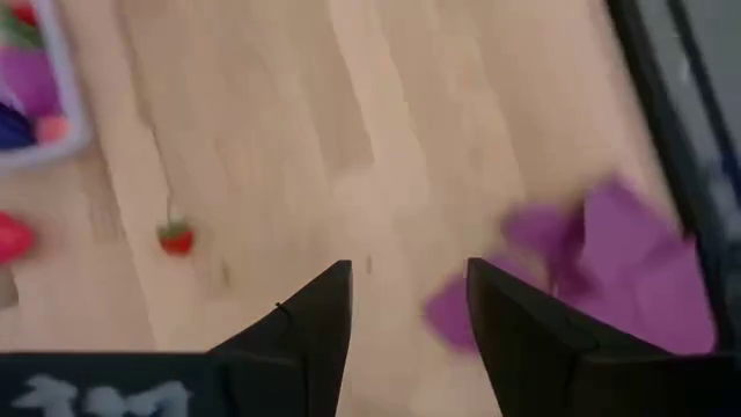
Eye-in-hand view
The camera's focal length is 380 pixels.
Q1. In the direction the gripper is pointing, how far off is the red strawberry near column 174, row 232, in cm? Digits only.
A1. 20.6

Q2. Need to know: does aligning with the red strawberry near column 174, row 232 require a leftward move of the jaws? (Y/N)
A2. Y.

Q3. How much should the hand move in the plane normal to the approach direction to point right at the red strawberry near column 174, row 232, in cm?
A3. 18.7 left, then 7.8 down

